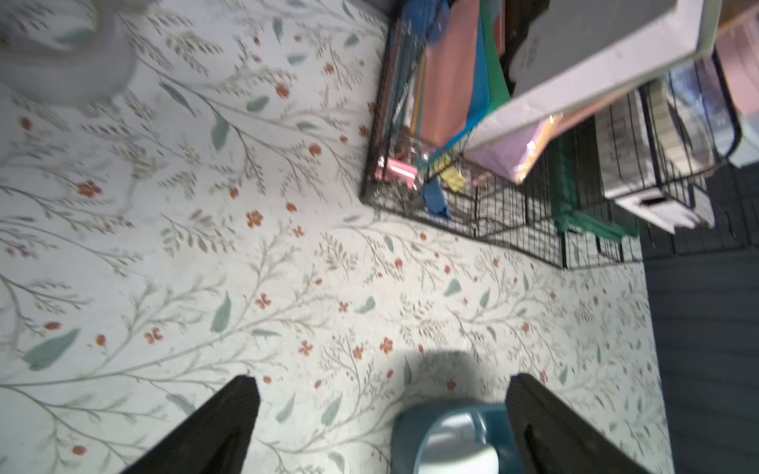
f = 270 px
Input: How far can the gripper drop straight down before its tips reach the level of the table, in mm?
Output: 200 millimeters
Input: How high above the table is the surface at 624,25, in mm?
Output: 235 millimeters
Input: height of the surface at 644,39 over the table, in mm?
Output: 240 millimeters
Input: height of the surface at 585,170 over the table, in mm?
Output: 143 millimeters
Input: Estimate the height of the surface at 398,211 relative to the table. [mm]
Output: 0 millimeters
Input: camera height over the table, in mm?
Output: 294 millimeters
